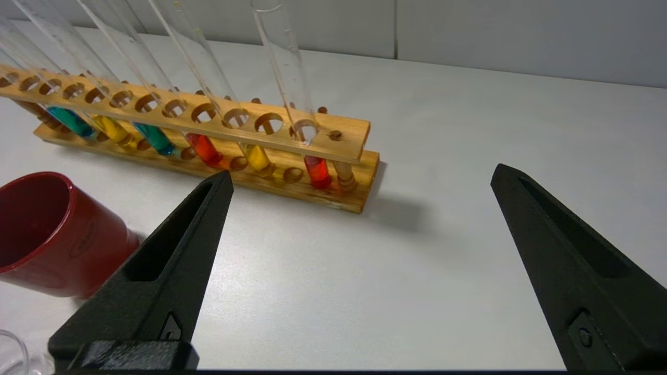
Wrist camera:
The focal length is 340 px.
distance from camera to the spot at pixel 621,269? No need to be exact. The spot at pixel 621,269 lies at roughly 8 cm from the camera.
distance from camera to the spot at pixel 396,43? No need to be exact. The spot at pixel 396,43 lies at roughly 40 cm from the camera.
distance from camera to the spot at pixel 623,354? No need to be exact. The spot at pixel 623,354 lies at roughly 7 cm from the camera.
